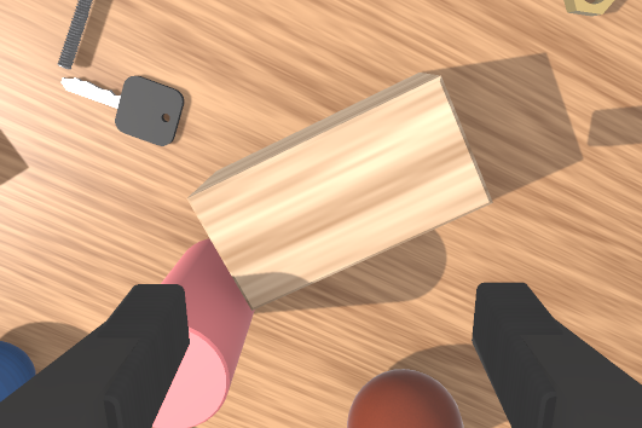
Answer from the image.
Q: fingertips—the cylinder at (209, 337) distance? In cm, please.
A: 8cm.
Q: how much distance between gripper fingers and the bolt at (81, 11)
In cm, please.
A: 19cm.
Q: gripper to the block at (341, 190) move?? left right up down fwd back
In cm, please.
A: Right by 0cm; up by 0cm; forward by 9cm.
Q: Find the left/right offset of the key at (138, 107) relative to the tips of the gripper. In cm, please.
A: Left by 9cm.
